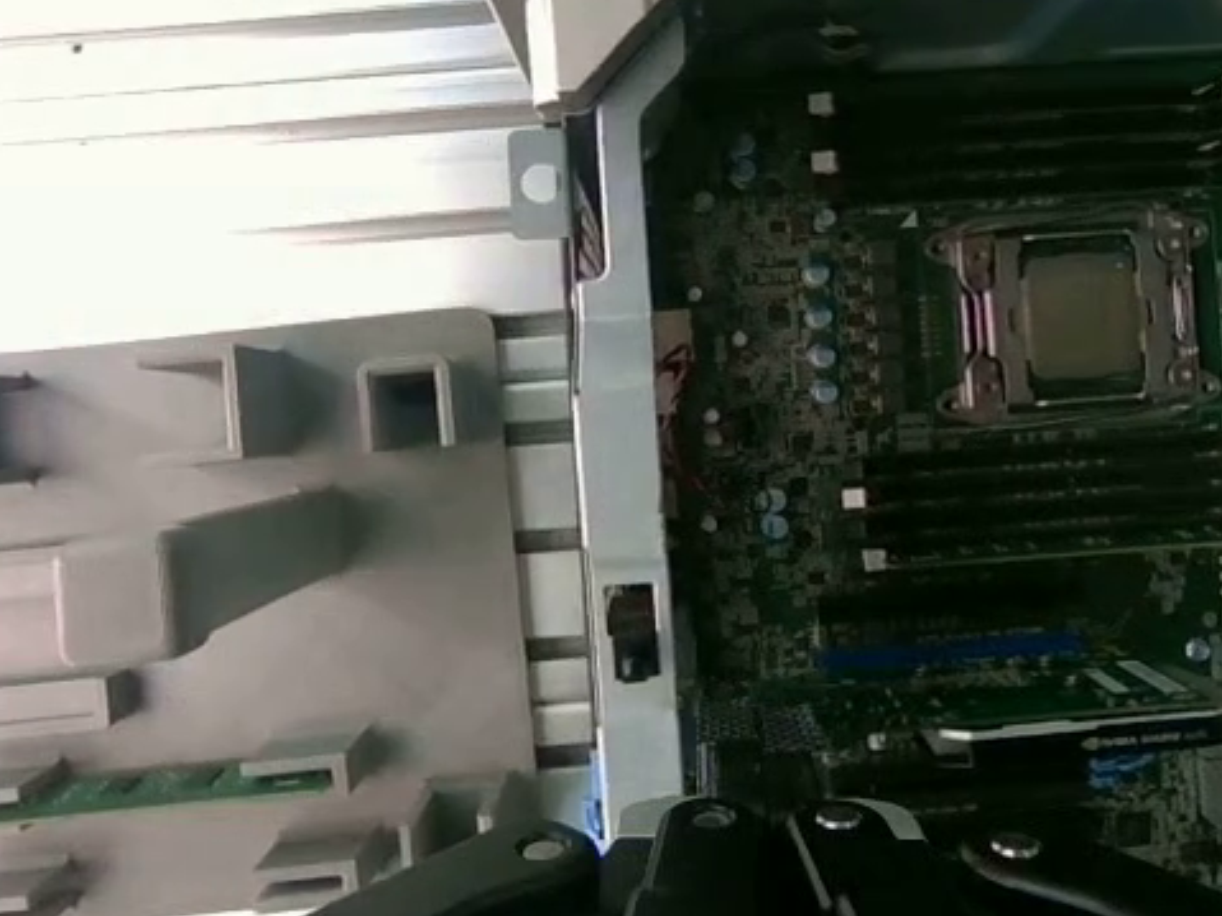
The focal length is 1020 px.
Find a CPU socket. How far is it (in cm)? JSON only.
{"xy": [1072, 299], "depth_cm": 35.4}
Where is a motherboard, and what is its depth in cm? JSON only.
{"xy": [1062, 376], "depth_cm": 35.4}
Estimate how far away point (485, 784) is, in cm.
35.7
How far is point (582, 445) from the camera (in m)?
0.205
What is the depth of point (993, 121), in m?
0.361
